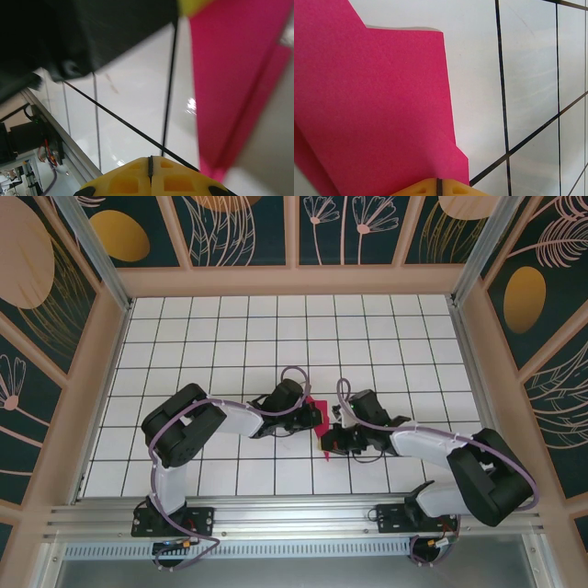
Q1. What's the distance from my viewpoint to the paper at (x=368, y=111)? Use mm. No need to be exact.
A1. 72

Q2. Is the tool tip left of the paper at (x=368, y=111)? (Y/N)
A2. N

Q3. wrist cam: the paper at (x=368, y=111) above or below the jaws' center line, how far
Use mm. No need to be exact. Use signs: + is down.
A3. -39

